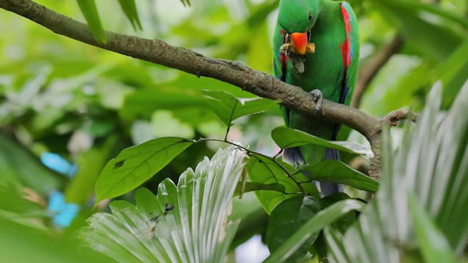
Taking depth into account, the green leaf at (175,226) and the surface at (236,76) are 11.8 inches apart.
The scene depth at the green leaf at (175,226) is 46.8 inches.
The surface at (465,142) sits 39.7 inches from the camera.
Measured point to point, the surface at (455,209) and the surface at (465,142) are 3.3 inches apart.
The distance between the lens and the surface at (236,76) is 54.3 inches.
